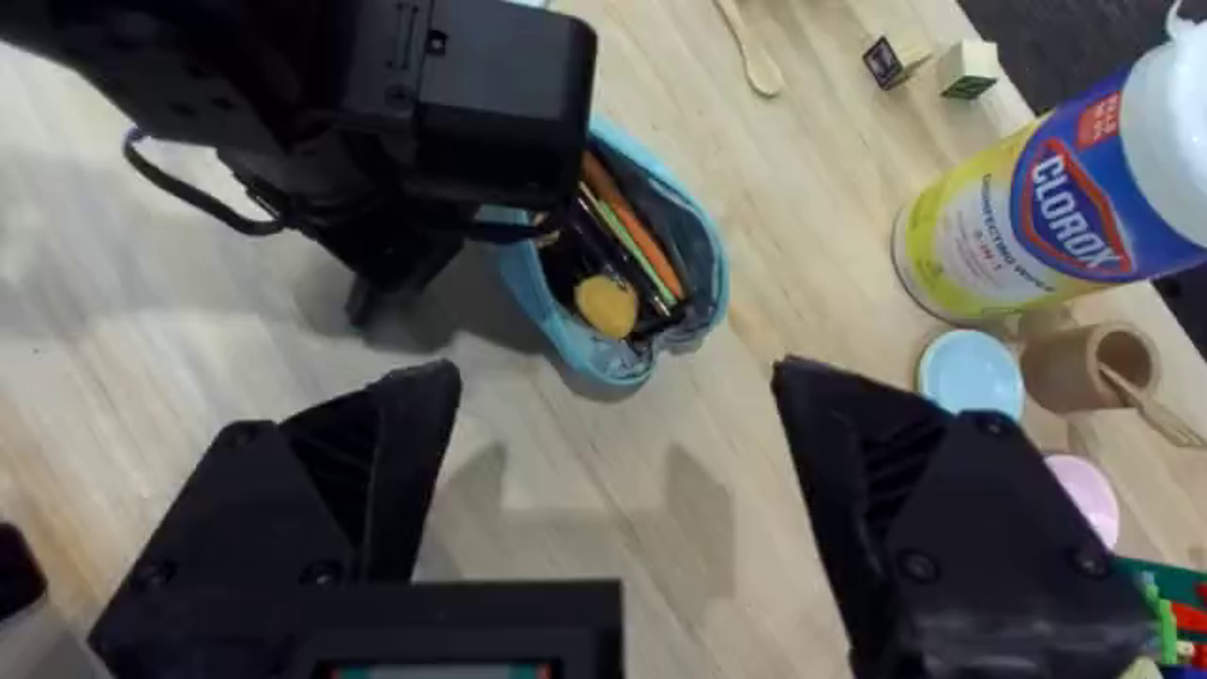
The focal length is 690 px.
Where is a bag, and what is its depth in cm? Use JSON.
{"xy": [623, 283], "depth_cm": 42.7}
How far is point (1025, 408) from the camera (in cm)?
50.1
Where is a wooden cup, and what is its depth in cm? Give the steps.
Location: (1083, 368)
Endpoints: (1084, 327), (1095, 408)
Size in pixels = sqrt((1095 - 1084)**2 + (408 - 327)**2) = 82 px
Real size ~ 5.4 cm
Distance = focal length * real size / size in pixels = 690 * 5.4 / 82 = 45.4 cm
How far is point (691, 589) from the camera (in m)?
0.432
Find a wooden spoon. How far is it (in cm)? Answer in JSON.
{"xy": [744, 46], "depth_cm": 50.5}
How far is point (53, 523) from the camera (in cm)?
37.4
